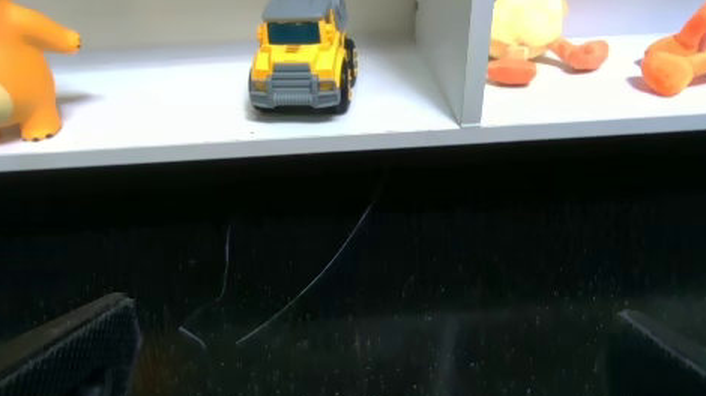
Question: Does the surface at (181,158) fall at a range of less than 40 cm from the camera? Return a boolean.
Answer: true

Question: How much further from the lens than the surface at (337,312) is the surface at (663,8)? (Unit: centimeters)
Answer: 12.3 cm

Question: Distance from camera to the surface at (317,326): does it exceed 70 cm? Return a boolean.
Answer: false

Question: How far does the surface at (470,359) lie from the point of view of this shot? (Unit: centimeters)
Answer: 27.3 cm

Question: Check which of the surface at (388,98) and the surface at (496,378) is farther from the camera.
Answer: the surface at (388,98)

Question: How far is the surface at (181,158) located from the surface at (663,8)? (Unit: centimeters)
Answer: 42.7 cm

